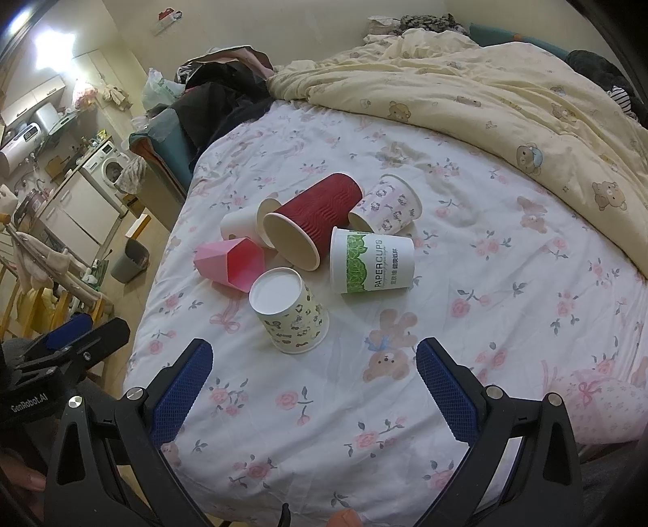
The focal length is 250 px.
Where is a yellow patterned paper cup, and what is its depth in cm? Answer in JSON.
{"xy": [292, 312], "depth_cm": 21.7}
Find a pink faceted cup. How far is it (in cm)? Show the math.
Position in the image: (230, 264)
Edges: (222, 284), (239, 238)
Apparent size = √((239 − 222)² + (284 − 238)²) = 49 px
Physical size ≈ 6.1 cm
Distance from the camera = focal length × physical size / apparent size = 250 × 6.1 / 49 = 31.1 cm
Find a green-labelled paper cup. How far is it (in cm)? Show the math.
Position in the image: (371, 261)
Edges: (329, 261), (414, 261)
Apparent size = 414 − 329 = 85 px
Physical size ≈ 8.3 cm
Distance from the camera = focal length × physical size / apparent size = 250 × 8.3 / 85 = 24.4 cm
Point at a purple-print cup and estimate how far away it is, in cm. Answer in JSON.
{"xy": [388, 206], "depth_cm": 26.6}
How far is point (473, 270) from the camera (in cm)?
24.1
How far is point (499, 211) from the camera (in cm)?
26.0
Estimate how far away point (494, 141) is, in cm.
28.6
